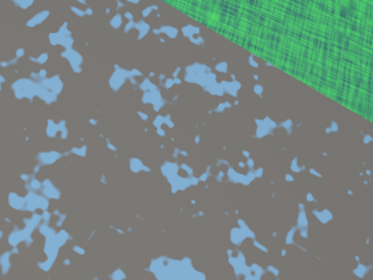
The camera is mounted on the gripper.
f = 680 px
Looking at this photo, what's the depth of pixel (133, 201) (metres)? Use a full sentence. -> The range from the camera to pixel (133, 201) is 0.241 metres.
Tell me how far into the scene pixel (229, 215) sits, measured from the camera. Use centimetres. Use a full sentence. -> The range from the camera to pixel (229, 215) is 25.2 centimetres.
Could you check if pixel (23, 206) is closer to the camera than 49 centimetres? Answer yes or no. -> Yes.
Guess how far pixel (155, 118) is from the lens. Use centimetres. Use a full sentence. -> The distance from the camera to pixel (155, 118) is 25.7 centimetres.
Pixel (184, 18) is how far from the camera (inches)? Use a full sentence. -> Seen from the camera, pixel (184, 18) lies at a depth of 11.0 inches.
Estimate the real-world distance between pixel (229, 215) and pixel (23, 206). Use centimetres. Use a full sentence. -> In the real scene, pixel (229, 215) and pixel (23, 206) are separated by 7.5 centimetres, point to point.
